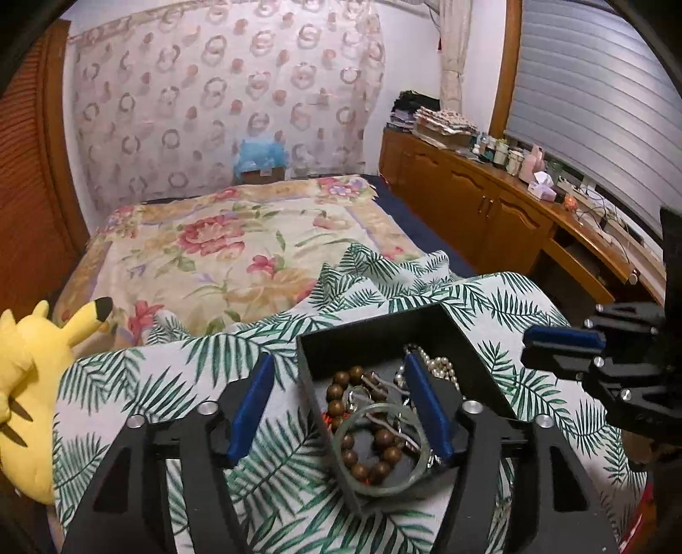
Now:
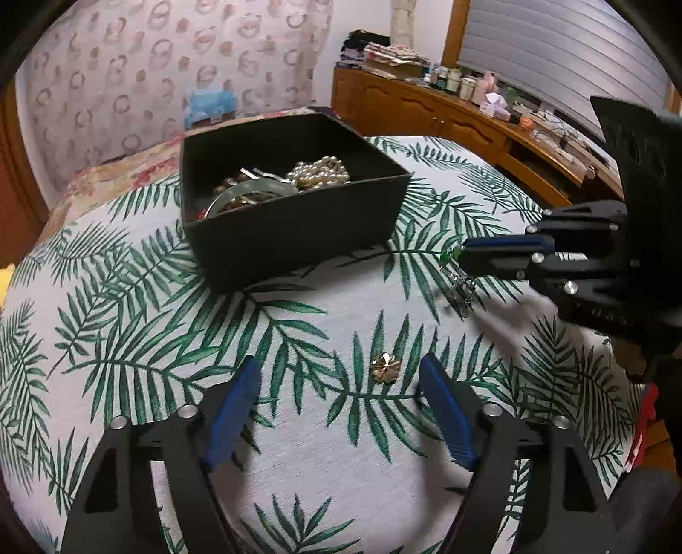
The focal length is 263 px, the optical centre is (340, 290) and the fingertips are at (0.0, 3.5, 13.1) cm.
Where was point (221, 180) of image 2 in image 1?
[334, 374]
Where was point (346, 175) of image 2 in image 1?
[457, 383]
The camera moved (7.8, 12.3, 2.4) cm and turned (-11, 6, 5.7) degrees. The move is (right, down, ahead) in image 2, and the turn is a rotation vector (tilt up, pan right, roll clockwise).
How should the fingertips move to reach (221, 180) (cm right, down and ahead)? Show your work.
Match in image 1: (334, 374)
Lens distortion: too large to triangulate
Depth by eye ≈ 19.7 cm
Right of the camera ≈ -10.3 cm
Down from the camera ≈ -9.5 cm
Offset = (right, down, depth) - fingertips = (-10.3, -9.5, 19.7) - (0.0, 3.5, 13.1) = (-10.3, -13.0, 6.6) cm
Would the fingertips close on that exact spot? no
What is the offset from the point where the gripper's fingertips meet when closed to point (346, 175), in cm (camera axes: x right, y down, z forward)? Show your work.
Match in image 1: (457, 383)
Lens distortion: too large to triangulate
Depth by eye ≈ 19.1 cm
Right of the camera ≈ 0.4 cm
Down from the camera ≈ -8.9 cm
Offset = (right, down, depth) - fingertips = (0.4, -8.9, 19.1) - (0.0, 3.5, 13.1) = (0.4, -12.4, 6.0) cm
Would the fingertips close on that exact spot? no
